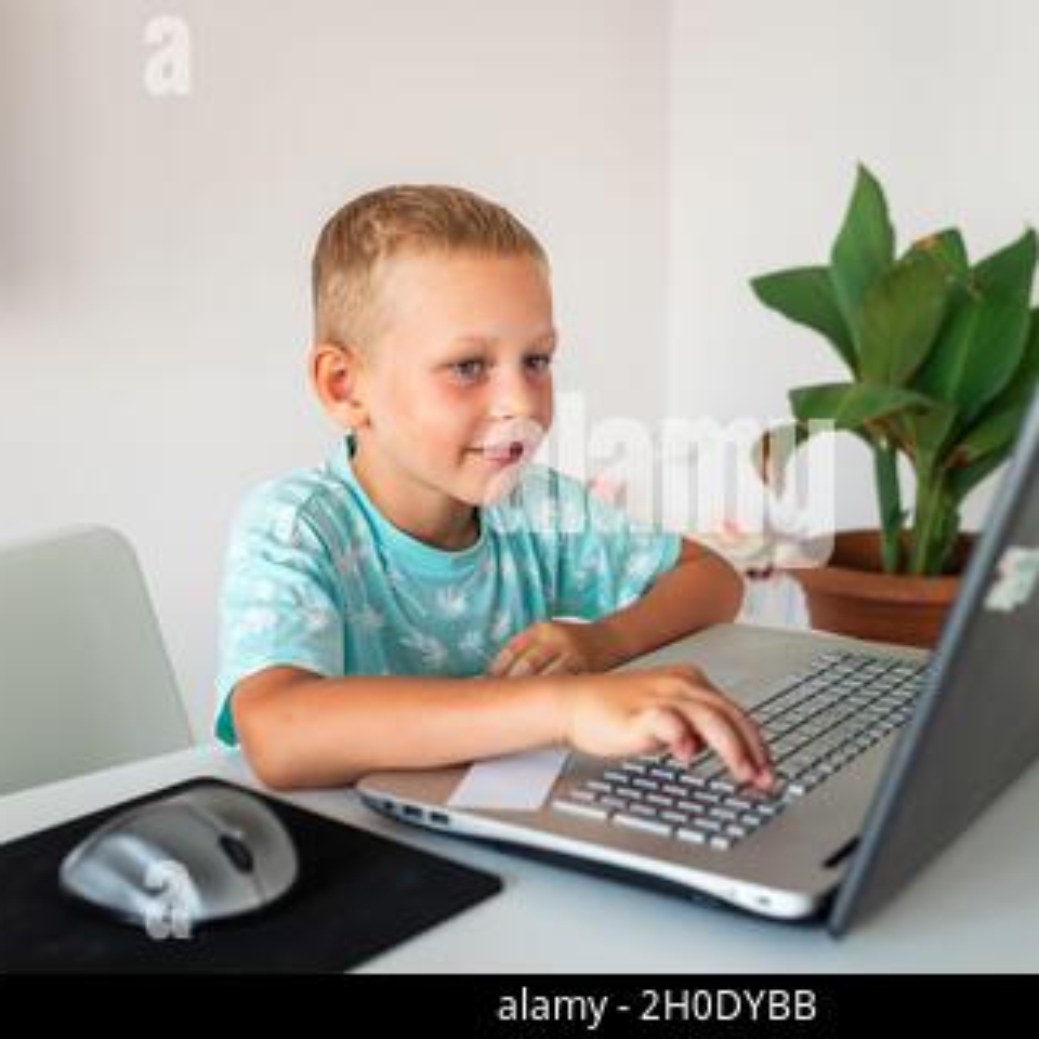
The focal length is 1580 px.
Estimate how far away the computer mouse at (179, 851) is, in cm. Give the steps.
Opposite edges: (70, 896), (277, 813)
Actual size ≈ 10.4 cm
Apparent size = √((277 − 70)² + (896 − 813)²) = 223 px
Distance = focal length × actual size ÷ apparent size = 1580 × 10.4 ÷ 223 = 73.7 cm
